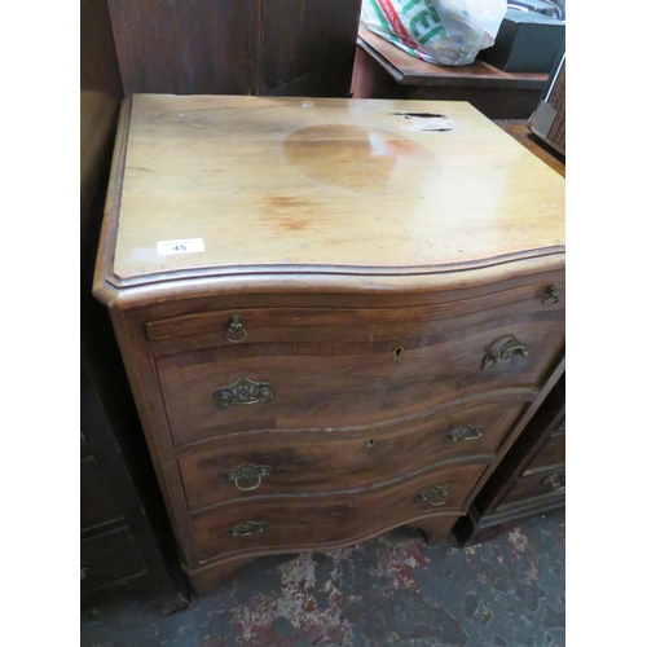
> Which one is farther, camera-wise: the top drawer seen at (347,320) or the middle drawer seen at (342,454)?
the middle drawer
> Distance from the middle drawer seen at (342,454) to the top drawer seen at (347,320)? No need to be exact.
0.31 m
> Can you estimate how long the top drawer seen at (347,320) is? No need to be exact.
0.52 m
